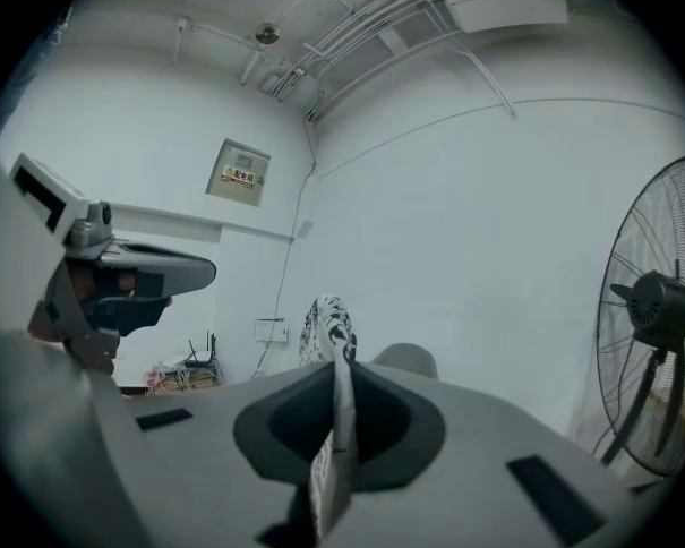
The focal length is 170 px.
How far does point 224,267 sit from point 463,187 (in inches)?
68.82

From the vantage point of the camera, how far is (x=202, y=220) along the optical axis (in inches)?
44.15

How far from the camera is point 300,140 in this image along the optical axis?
1654mm

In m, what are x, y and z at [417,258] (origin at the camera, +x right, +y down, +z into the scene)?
(0.414, -0.086, 0.904)

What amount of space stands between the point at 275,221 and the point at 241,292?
72.5 cm

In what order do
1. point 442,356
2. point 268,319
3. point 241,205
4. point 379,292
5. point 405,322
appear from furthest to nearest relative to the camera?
point 268,319 > point 241,205 > point 379,292 > point 405,322 > point 442,356

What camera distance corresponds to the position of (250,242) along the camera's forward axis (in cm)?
141.4

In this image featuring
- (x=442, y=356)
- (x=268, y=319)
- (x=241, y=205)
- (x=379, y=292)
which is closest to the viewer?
(x=442, y=356)

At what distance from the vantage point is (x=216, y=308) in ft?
3.968

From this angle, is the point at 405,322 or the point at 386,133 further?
the point at 386,133

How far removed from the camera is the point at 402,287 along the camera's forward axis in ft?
3.113

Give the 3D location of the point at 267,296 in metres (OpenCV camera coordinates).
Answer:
(-0.704, 0.207, 1.525)

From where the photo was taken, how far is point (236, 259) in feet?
4.359

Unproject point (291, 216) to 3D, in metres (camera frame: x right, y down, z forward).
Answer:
(-0.508, -0.574, 1.629)

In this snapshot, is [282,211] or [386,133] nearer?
[386,133]

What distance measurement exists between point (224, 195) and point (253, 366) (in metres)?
1.556

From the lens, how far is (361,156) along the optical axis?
1.278 meters

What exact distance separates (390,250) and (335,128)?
161.5 centimetres

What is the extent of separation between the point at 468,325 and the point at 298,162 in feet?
6.746

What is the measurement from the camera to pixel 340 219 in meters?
1.381

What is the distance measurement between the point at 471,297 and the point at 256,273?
5.201 ft

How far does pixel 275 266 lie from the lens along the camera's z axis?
5.190ft

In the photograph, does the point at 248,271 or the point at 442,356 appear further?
the point at 248,271
